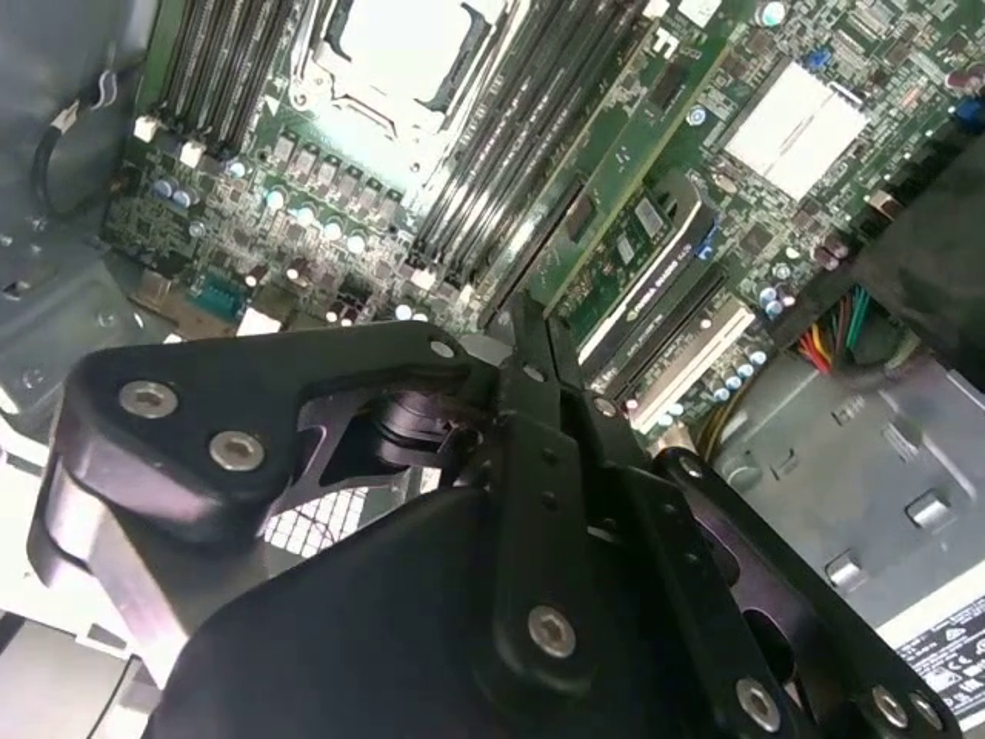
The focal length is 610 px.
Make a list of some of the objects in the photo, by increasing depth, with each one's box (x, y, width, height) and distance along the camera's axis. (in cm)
1. black cable: [31, 103, 72, 117]; 22.7 cm
2. green motherboard: [102, 0, 883, 437]; 24.4 cm
3. black memory slot: [228, 0, 66, 152]; 24.6 cm
4. black memory slot: [416, 2, 147, 254]; 24.7 cm
5. black memory slot: [157, 2, 46, 109]; 24.8 cm
6. black memory slot: [431, 0, 180, 269]; 24.9 cm
7. black memory slot: [205, 0, 58, 157]; 25.0 cm
8. black memory slot: [185, 0, 50, 132]; 25.5 cm
9. black memory slot: [162, 0, 52, 126]; 25.9 cm
10. colored wire bundle: [799, 288, 71, 86]; 27.9 cm
11. black memory slot: [466, 0, 177, 280]; 28.9 cm
12. black memory slot: [479, 180, 106, 148]; 29.5 cm
13. black memory slot: [606, 263, 122, 140]; 32.4 cm

